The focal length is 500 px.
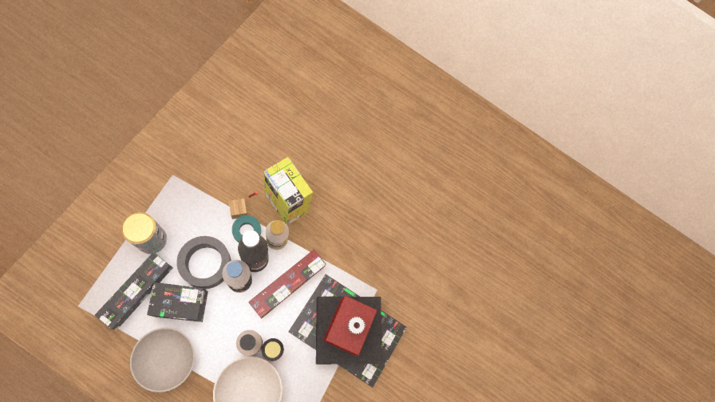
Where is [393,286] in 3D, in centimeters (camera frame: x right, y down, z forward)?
(8.4, 20.3, 118.1)

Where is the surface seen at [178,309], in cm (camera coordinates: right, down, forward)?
(-36.5, 22.1, 101.9)

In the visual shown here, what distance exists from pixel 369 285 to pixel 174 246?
17.85 inches

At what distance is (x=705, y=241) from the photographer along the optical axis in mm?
1318

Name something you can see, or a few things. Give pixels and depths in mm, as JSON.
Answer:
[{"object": "box", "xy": [341, 325], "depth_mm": 1024}, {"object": "bottle", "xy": [277, 234], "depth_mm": 1053}]

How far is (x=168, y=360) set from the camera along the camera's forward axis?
105.7 cm

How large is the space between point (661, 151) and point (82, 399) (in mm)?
1841

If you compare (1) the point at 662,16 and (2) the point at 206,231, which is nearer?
(1) the point at 662,16

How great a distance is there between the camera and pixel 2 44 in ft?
6.327

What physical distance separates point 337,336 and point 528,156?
28.06 inches

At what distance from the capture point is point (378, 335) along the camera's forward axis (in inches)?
43.03

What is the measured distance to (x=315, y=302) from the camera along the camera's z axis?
112.8 centimetres

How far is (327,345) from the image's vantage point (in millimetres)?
1070

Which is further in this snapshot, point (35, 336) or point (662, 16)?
point (35, 336)

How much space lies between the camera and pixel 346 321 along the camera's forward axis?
1.028 m

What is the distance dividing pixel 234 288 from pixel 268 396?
0.804ft

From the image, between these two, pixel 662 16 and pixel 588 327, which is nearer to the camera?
pixel 662 16

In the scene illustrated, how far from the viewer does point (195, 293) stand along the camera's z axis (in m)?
1.033
